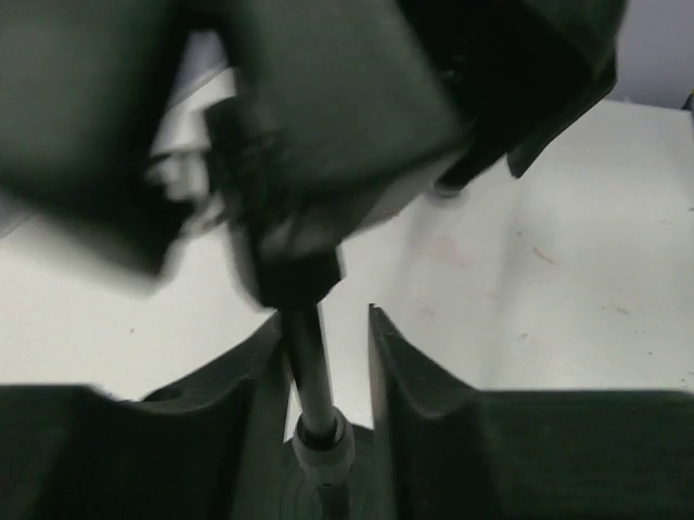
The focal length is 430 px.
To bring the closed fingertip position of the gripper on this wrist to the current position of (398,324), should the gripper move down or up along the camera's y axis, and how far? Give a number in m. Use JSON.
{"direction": "down", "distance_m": 0.032}

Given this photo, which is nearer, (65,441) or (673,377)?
(65,441)

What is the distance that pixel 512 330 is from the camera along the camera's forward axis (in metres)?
0.356

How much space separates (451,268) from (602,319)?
5.29 inches

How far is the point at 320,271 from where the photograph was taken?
93 mm

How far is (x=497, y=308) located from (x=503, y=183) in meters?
0.180

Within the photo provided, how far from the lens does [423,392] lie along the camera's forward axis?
7.7 cm

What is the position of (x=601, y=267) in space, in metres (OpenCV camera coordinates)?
(0.238, 0.002, 0.398)

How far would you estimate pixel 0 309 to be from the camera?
0.393 meters

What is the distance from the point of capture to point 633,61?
600 millimetres

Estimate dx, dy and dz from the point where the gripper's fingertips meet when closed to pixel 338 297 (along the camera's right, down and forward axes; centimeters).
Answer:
(-0.4, 1.1, 23.8)

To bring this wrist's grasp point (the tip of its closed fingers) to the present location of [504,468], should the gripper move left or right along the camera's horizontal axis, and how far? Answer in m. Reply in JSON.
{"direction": "right", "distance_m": 0.018}

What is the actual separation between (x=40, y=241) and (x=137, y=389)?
23.9cm

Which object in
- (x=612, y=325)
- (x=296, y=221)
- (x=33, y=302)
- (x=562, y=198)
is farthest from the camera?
(x=562, y=198)

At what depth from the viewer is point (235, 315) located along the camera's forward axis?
0.378 metres

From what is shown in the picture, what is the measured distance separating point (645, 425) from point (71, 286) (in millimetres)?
477

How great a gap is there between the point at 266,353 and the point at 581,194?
472 millimetres

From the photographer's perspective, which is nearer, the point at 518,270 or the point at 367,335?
the point at 367,335

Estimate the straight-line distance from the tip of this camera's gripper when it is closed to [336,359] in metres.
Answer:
0.205

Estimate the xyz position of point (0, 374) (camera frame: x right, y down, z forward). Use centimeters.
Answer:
(-28.9, 9.0, 34.7)

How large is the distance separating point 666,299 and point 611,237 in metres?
0.080

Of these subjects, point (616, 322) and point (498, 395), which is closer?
point (498, 395)

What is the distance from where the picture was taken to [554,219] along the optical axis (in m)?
0.444

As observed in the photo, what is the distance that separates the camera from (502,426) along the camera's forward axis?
0.033 m

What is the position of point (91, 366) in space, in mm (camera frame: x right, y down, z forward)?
(-214, 84, 349)

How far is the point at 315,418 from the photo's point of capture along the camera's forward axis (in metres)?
0.137

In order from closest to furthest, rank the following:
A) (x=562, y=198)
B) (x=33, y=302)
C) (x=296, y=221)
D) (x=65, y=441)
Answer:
1. (x=65, y=441)
2. (x=296, y=221)
3. (x=33, y=302)
4. (x=562, y=198)
